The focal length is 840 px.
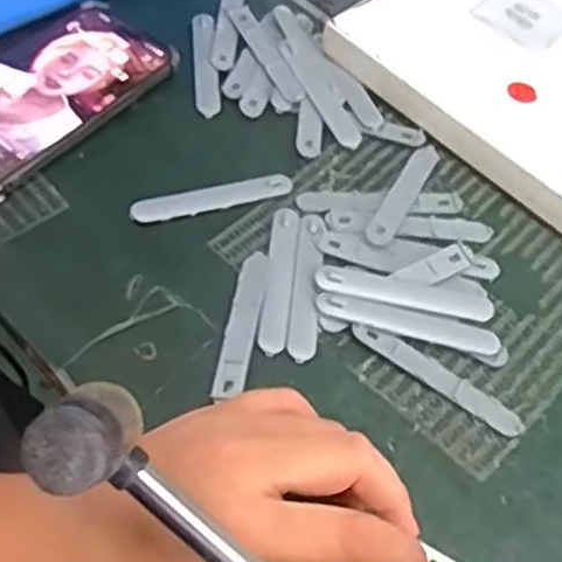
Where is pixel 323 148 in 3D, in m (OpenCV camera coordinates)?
(0.025, -0.081, 0.517)

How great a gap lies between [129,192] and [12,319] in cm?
10.2

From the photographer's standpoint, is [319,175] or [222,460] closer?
[222,460]

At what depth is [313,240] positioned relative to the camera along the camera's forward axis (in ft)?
1.543

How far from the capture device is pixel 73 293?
17.16 inches

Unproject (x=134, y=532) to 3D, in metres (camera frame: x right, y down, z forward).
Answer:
(-0.056, 0.096, 0.318)

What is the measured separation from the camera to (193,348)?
0.427 m

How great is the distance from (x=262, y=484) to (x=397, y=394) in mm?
130

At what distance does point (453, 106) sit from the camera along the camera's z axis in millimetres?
520

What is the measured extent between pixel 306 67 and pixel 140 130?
119 millimetres

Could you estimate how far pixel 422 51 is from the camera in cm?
53.6

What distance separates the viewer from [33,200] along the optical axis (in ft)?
1.537

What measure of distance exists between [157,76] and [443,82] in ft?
0.581

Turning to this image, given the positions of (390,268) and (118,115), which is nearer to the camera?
(390,268)

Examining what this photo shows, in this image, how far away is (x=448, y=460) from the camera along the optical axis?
41.2 centimetres

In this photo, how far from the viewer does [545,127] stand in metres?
0.516

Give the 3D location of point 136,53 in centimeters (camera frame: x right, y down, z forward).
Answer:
(-9.2, -14.5, 53.2)

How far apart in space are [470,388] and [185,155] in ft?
0.688

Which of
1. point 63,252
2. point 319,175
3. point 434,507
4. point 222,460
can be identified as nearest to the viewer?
point 222,460

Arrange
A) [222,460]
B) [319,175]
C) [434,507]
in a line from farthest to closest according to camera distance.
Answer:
[319,175]
[434,507]
[222,460]

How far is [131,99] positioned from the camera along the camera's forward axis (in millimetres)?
515

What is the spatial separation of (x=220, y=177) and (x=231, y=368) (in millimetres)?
128

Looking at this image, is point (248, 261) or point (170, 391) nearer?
point (170, 391)
